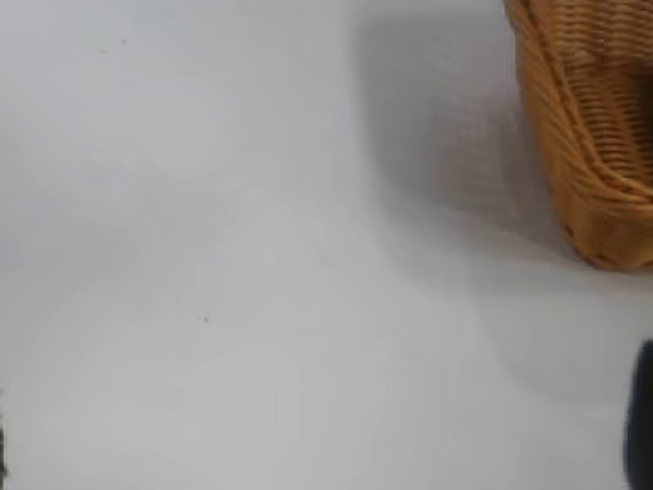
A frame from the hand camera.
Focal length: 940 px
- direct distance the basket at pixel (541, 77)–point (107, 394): 24.3 cm.
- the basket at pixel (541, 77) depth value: 43.8 cm.
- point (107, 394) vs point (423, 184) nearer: Point (107, 394).
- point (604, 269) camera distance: 45.5 cm.
